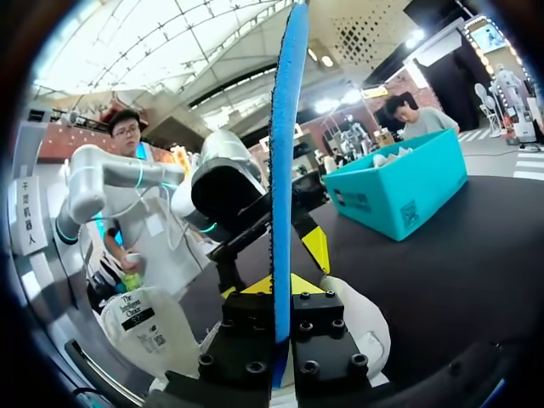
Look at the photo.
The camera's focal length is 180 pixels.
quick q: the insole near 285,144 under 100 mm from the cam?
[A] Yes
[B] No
A
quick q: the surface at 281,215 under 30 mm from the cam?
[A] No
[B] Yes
A
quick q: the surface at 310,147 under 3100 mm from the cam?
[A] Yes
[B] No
B
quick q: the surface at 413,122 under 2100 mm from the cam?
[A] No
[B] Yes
B
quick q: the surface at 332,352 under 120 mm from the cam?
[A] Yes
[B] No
A
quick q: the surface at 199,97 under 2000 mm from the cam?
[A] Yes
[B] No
B
